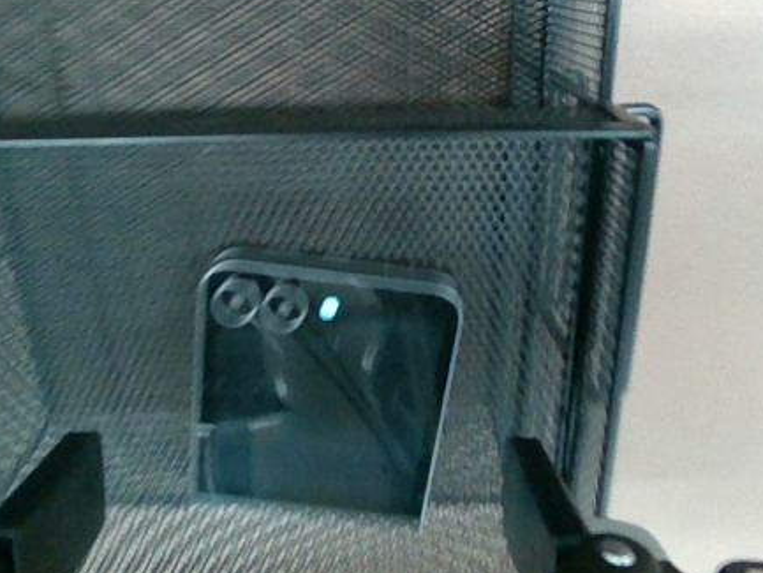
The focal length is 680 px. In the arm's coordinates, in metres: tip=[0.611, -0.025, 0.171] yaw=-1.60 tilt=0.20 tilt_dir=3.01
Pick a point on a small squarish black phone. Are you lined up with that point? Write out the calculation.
Small squarish black phone: at (325, 388)
Spot straight below the gripper: (317, 384)
Gap right in the image ≈ 0.002 m
Gap up in the image ≈ -0.002 m
Image right, in the arm's axes = (cos(yaw), sin(yaw)) = (cos(-1.60), sin(-1.60)) = (-0.029, -1.000)
Image up, in the arm's axes = (-sin(yaw), cos(yaw)) = (1.000, -0.029)
Move = gap right × image right + gap up × image up = 0.002 × (-0.029, -1.000) + (-0.002) × (1.000, -0.029) = (-0.002, -0.002) m
Goal = tip + move = (0.611, -0.025) + (-0.002, -0.002) = (0.609, -0.027) m
Length of the move = √((-0.002)² + (-0.002)²) = 0.003 m
Lined up (within 0.02 m)? 0.003 < 0.02, so yes
